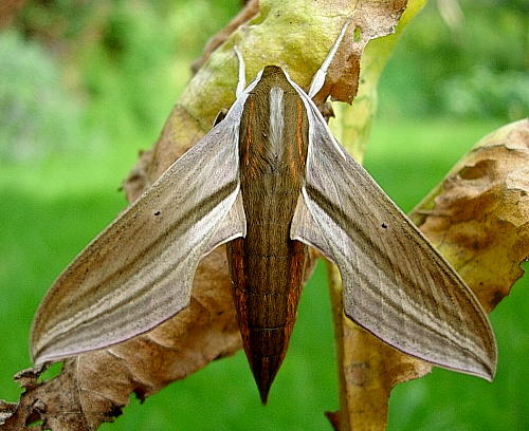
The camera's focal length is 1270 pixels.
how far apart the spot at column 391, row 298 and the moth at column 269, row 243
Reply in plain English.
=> The direct distance between the spot at column 391, row 298 and the moth at column 269, row 243 works out to 1.9 cm.
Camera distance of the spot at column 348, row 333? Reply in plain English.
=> Measured from the camera, the spot at column 348, row 333 is 19.8 cm away.
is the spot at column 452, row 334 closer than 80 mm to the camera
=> no
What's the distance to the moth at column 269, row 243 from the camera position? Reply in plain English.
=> The depth of the moth at column 269, row 243 is 18.1 cm.
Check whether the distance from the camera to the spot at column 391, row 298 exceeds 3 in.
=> yes
